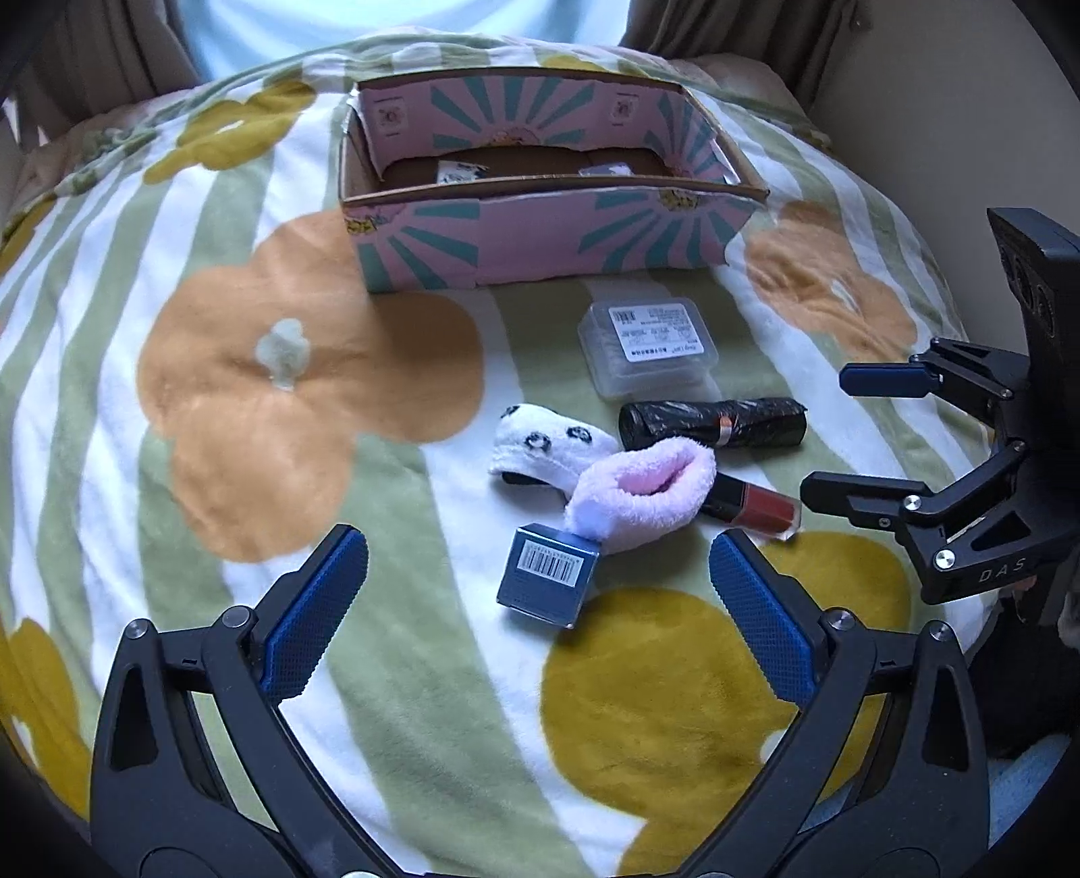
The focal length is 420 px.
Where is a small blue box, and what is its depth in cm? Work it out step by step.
Position in the image: (549, 565)
Endpoints: (507, 560), (588, 588)
Size in pixels = sqrt((588 - 507)^2 + (588 - 560)^2) = 86 px
Actual size: about 3.7 cm
Depth = focal length * actual size / size in pixels = 420 * 3.7 / 86 = 18.1 cm
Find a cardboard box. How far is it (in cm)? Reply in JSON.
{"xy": [538, 217], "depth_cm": 24.8}
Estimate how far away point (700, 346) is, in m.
0.268
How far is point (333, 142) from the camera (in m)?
0.331
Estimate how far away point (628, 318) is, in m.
0.264
